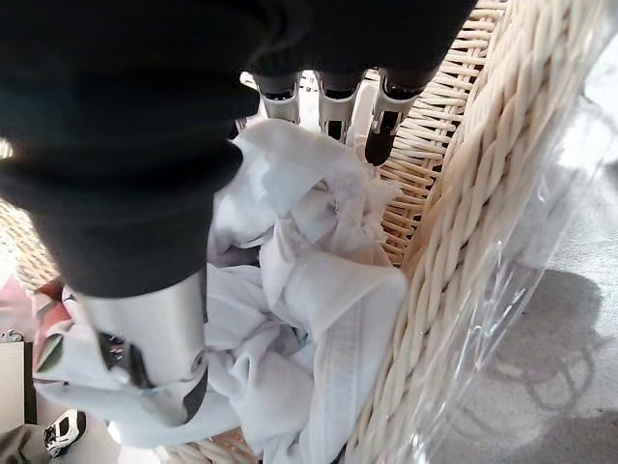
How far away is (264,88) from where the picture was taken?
11.6 cm

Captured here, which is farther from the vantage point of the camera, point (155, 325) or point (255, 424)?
point (255, 424)

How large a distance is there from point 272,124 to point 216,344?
0.323 ft

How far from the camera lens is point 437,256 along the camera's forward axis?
126mm

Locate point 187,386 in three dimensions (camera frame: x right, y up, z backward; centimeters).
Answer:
(-3.4, -4.4, -9.6)

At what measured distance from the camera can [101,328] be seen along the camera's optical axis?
7.7 centimetres

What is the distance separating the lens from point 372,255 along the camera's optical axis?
0.145m

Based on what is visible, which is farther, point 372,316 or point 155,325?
point 372,316

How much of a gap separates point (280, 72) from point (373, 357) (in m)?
0.104

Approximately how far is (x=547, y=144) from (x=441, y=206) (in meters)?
0.045

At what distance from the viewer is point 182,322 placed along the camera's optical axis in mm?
83

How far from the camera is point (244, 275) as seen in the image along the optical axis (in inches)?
5.67

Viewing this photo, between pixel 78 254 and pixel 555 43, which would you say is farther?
pixel 555 43

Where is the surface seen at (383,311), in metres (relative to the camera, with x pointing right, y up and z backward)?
(0.035, -0.026, -0.120)

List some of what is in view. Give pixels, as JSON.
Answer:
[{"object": "white clothes", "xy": [319, 291]}]

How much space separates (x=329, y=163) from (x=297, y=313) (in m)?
0.066

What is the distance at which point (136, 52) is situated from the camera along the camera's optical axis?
0.043 metres

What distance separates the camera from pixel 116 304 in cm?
7.3
